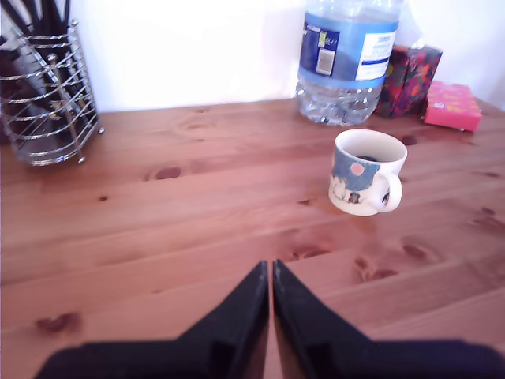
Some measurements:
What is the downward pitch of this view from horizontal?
Around 36°.

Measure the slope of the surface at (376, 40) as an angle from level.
Around 90°.

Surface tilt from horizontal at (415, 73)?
Around 90°.

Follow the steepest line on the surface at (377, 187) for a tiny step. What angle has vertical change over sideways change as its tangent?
Around 87°.

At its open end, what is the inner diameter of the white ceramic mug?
Around 3.0 inches.

